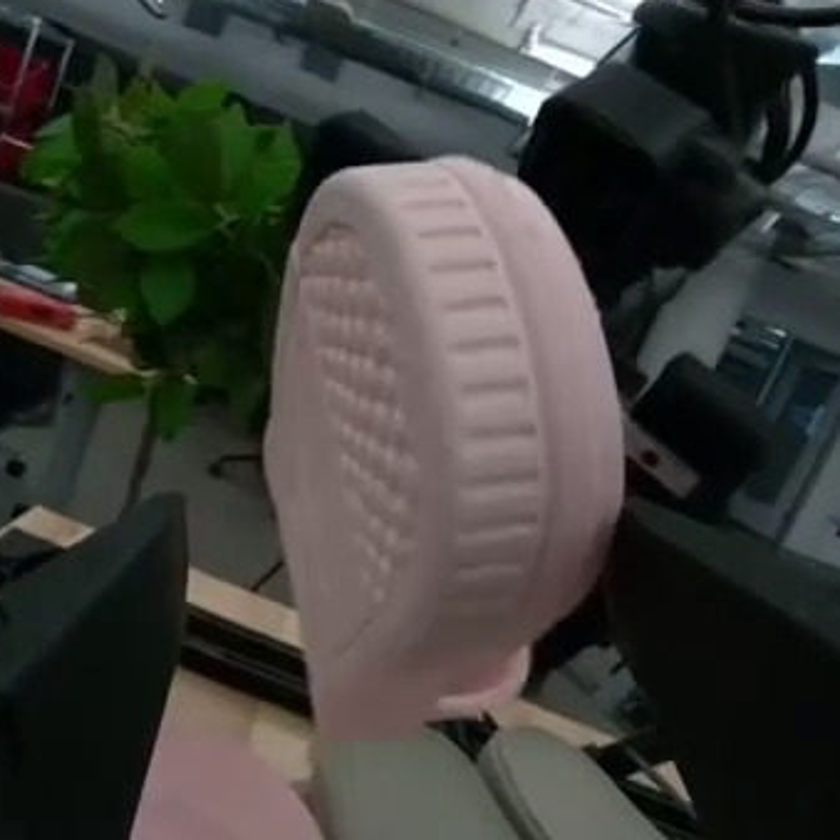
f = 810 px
The gap from the gripper tips to the pink slide located at (444, 439) is around 2.3 centimetres.
